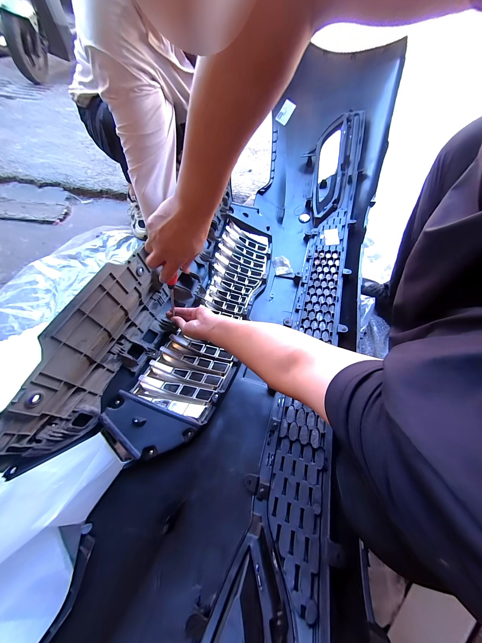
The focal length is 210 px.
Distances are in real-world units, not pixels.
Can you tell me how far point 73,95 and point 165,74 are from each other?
39.0cm

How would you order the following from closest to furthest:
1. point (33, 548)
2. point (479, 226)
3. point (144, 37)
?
point (479, 226), point (33, 548), point (144, 37)

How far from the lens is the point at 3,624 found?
1.016 feet

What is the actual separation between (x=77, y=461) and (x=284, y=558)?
0.388 m

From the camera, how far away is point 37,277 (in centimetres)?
69.2

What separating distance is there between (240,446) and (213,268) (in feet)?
1.760

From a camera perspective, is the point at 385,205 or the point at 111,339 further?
the point at 385,205

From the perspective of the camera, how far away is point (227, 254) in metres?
0.737

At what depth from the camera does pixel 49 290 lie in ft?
2.218

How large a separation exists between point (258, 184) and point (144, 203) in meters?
0.715

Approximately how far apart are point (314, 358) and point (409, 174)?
75.8cm

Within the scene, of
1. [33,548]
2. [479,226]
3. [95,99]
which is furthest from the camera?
[95,99]

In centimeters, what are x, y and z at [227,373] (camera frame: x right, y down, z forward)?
(-3.6, 13.7, 54.4)

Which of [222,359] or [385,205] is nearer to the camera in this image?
[222,359]

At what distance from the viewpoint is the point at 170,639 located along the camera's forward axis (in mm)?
298

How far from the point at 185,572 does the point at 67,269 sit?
87.9 centimetres

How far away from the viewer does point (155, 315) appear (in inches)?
21.61

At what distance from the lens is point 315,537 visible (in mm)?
325

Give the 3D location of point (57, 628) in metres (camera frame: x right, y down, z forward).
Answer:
(-0.242, 0.404, 0.274)

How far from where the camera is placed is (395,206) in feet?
2.300

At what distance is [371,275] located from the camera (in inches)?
31.83

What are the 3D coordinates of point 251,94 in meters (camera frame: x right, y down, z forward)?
(0.011, -0.222, 0.203)

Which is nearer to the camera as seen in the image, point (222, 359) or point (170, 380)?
point (170, 380)
